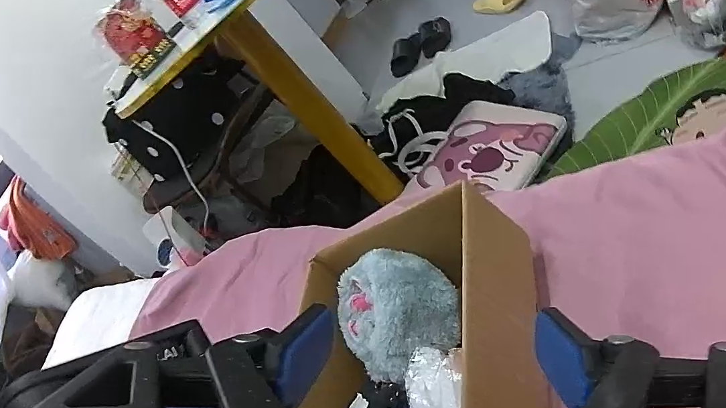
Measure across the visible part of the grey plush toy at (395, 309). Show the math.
Real size: about 8.5 cm
Endpoints: (347, 343), (445, 276)
Apparent size = sqrt((445 - 347)^2 + (343 - 276)^2) = 119 px
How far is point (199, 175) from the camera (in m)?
1.182
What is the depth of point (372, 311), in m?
0.341
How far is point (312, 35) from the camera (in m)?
1.645
